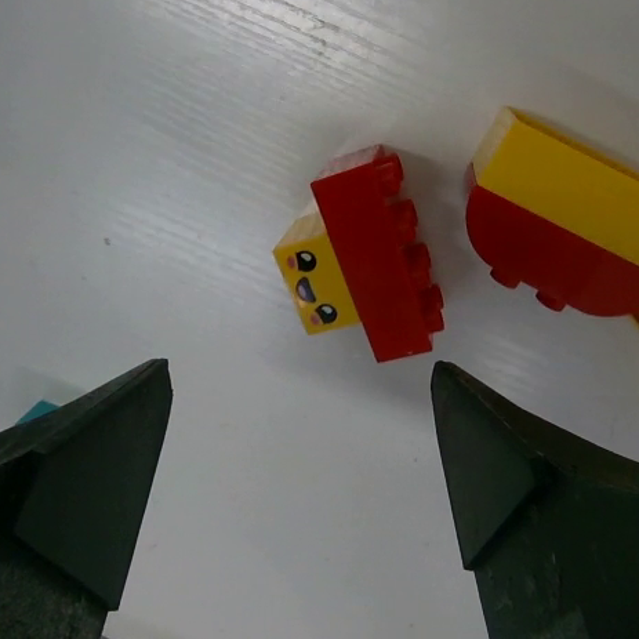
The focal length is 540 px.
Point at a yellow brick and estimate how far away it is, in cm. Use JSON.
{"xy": [538, 169], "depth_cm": 14.4}
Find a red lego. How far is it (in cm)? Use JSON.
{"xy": [526, 249], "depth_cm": 15.3}
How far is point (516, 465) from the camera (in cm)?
8.4
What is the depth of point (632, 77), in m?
0.156
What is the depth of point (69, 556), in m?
0.092
